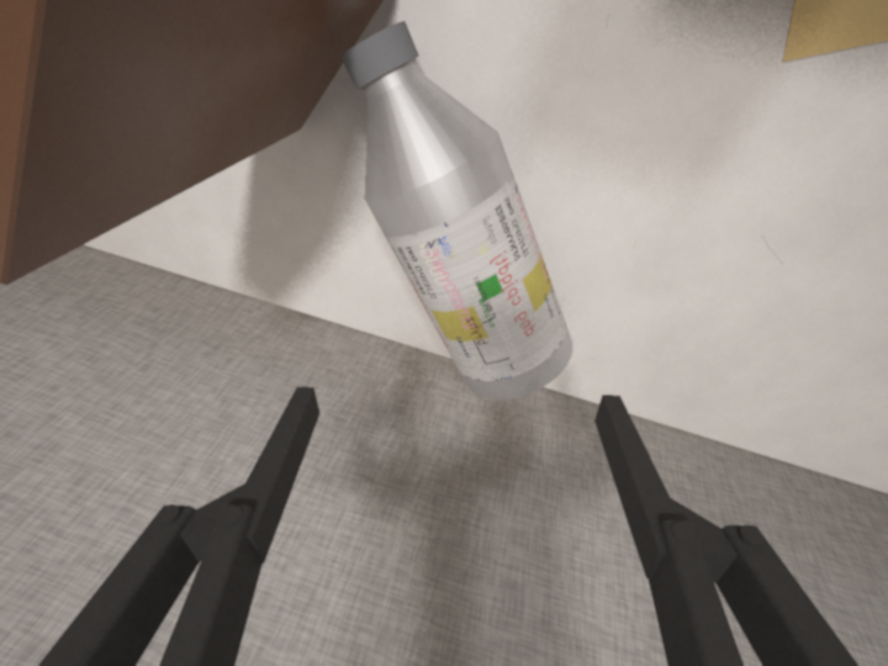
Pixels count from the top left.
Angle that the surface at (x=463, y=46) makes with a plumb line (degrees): 90
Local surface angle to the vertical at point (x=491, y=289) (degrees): 64
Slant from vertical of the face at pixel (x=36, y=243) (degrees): 0
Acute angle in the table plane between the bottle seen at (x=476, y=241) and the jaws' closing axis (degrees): 65
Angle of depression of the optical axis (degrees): 49
